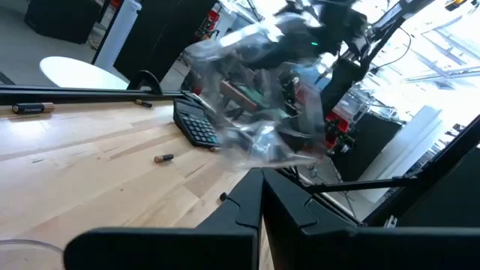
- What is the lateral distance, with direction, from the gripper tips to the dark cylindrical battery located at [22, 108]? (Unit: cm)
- Roughly 31.1 cm to the left for the dark cylindrical battery located at [22, 108].
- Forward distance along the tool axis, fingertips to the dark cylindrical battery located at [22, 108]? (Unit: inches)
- The dark cylindrical battery located at [22, 108]: 8.9 in.
